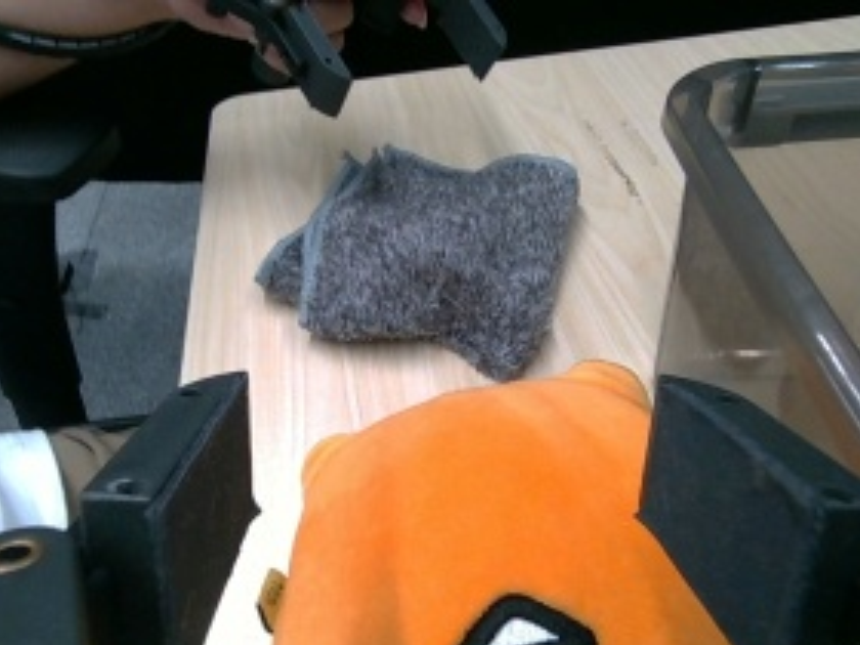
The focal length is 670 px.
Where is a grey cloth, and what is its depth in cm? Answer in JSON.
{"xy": [422, 256], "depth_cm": 30.4}
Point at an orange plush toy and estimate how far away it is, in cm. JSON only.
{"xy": [496, 615], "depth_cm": 12.8}
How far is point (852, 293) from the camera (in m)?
0.287
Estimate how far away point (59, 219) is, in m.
1.644
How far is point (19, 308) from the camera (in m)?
0.492
